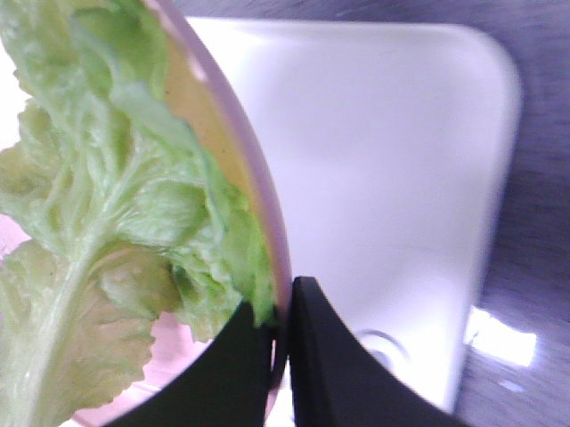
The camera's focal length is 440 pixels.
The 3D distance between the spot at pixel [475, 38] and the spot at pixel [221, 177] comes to 17.1 cm.
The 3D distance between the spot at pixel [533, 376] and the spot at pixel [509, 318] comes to 2.5 cm.
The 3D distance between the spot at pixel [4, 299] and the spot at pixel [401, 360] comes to 17.5 cm.
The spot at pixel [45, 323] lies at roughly 12.2 cm from the camera.
